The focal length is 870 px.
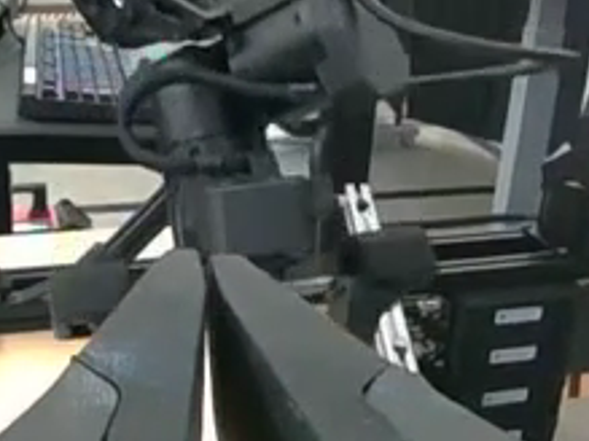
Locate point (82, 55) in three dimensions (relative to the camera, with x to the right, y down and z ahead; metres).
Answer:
(-0.283, -0.219, 1.121)

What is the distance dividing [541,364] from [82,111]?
528mm

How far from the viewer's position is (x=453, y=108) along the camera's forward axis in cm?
361.0

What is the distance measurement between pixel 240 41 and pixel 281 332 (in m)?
0.357

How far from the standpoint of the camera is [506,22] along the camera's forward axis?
3086 millimetres

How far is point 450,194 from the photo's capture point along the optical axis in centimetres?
327.4

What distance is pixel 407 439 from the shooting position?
6.5 centimetres

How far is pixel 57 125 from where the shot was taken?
3.136 ft

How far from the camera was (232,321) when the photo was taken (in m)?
0.088

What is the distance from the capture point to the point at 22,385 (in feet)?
2.004

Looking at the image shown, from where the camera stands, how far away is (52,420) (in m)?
0.063

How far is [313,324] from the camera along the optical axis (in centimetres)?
8.6

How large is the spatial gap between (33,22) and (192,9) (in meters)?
0.932

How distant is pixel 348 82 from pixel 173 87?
0.095 metres

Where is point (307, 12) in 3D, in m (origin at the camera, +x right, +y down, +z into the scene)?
(0.005, -0.095, 0.401)

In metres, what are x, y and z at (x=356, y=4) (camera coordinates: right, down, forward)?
(0.027, -0.101, 0.411)

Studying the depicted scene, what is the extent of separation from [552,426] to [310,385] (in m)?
0.867

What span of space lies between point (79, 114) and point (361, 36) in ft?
2.014
